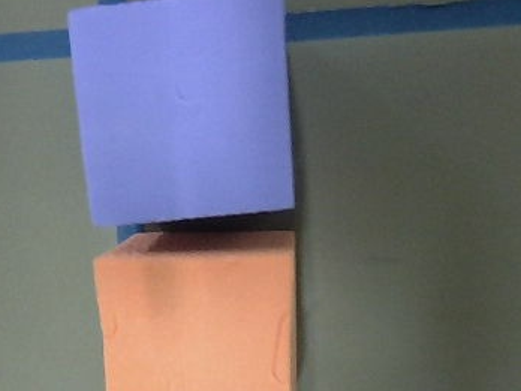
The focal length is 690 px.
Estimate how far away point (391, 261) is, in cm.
23.9
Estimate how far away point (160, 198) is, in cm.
19.1
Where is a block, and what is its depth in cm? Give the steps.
Position in the image: (178, 75)
Edge pixels: (80, 117), (287, 96)
Span in the image = sqrt((287 - 80)^2 + (117 - 96)^2) = 208 px
True span ≈ 5.7 cm
Depth = focal length * true span / span in the image = 690 * 5.7 / 208 = 18.9 cm
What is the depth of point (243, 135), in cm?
18.7
